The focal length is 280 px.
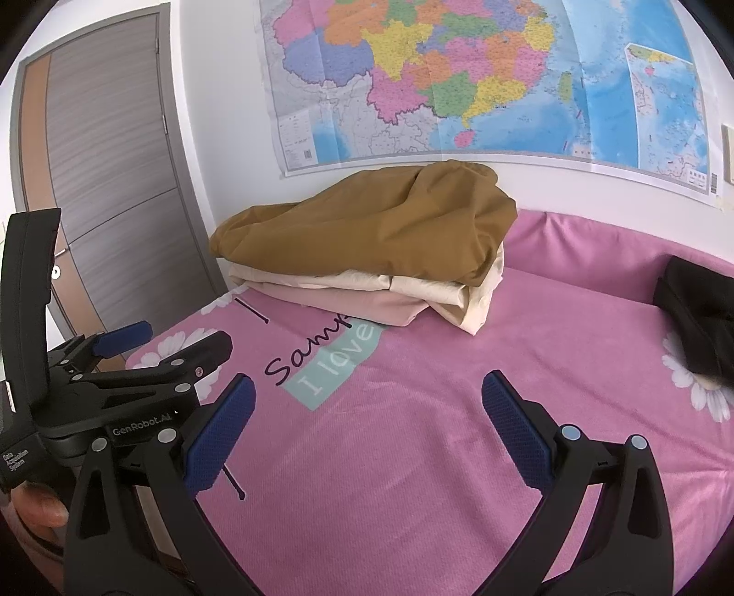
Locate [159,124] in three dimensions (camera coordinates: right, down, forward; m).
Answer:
(-0.968, -0.818, 0.880)

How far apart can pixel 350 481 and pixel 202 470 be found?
0.440 feet

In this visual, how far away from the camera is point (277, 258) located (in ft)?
1.077

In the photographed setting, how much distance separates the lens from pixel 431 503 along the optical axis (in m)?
0.141

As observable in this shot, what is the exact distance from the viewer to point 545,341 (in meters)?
0.237

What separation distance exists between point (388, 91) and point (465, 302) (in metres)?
0.411

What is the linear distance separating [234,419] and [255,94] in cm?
88.1

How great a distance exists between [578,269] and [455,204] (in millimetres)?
233

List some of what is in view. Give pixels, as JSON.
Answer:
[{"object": "grey wooden door", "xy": [106, 184]}]

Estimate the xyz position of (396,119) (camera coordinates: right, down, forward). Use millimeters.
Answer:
(56, -322, 437)

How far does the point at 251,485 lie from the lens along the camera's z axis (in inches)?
6.50

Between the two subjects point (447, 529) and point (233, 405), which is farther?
point (447, 529)

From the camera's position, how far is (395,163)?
0.488 m

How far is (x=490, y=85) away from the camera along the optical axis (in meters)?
0.302

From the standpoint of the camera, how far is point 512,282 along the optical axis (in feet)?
1.069

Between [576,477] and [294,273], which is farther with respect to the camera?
[294,273]

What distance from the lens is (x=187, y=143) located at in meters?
1.018

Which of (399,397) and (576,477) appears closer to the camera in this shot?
(576,477)
